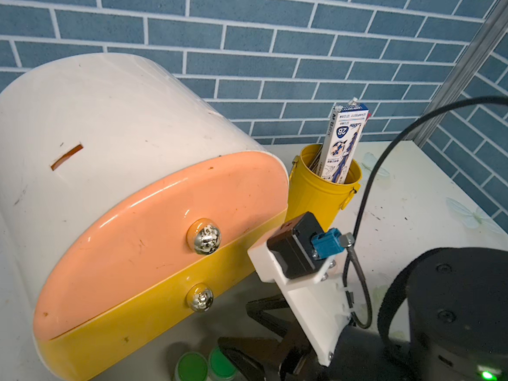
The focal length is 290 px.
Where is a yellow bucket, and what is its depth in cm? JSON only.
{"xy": [321, 196], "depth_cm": 44.5}
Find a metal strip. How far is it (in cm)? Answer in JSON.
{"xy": [507, 9], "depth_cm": 59.5}
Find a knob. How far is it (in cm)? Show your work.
Pixel: (202, 234)
Endpoints: (193, 222), (213, 251)
Size in the image = √((213 - 193)² + (251 - 222)²) = 35 px
Physical size ≈ 2.3 cm
Depth = focal length · physical size / size in the image = 290 · 2.3 / 35 = 19.1 cm
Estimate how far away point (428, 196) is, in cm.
63.6
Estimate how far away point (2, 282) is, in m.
0.372
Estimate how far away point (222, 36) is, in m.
0.494
